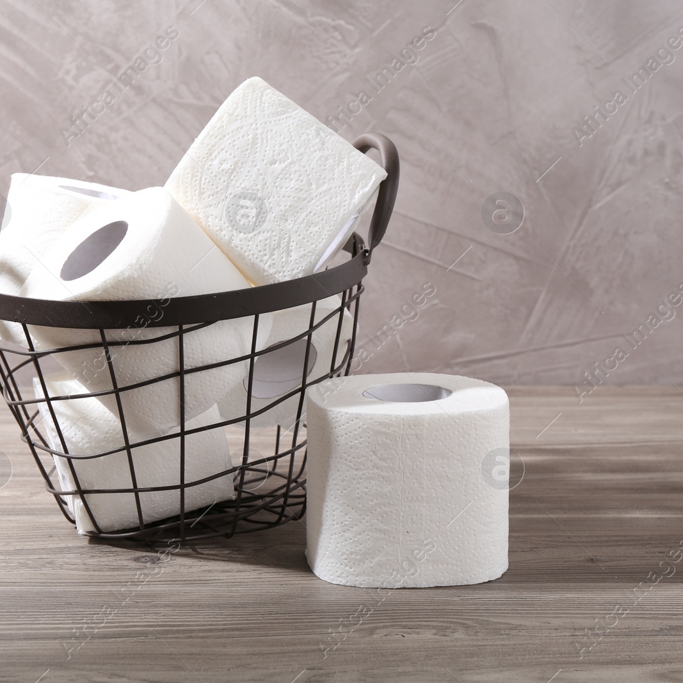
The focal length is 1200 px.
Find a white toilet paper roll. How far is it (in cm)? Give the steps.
Pixel: (144, 271)
Edges: (95, 208), (201, 411)
Span in pixels = √((201 − 95)² + (411 − 208)²) = 229 px
Physical span ≈ 12.3 cm
Distance from the camera = focal length × physical span / span in pixels = 1200 × 12.3 / 229 = 64.5 cm
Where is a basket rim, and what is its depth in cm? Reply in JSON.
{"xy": [168, 306], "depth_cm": 62.3}
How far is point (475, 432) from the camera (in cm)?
63.9
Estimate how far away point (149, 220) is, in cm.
63.9
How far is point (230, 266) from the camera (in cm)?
67.1
